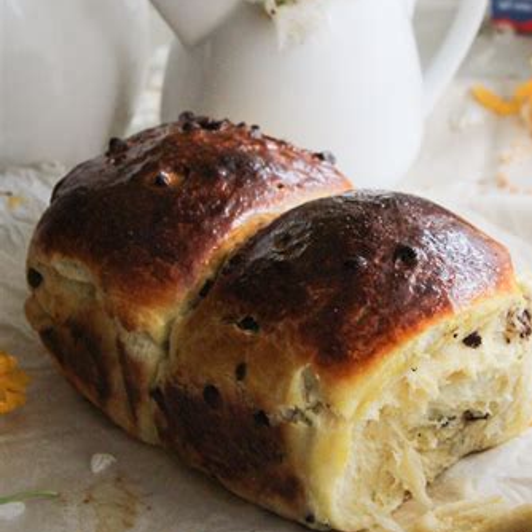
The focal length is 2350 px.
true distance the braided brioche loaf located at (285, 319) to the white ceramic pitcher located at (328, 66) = 17.3 centimetres
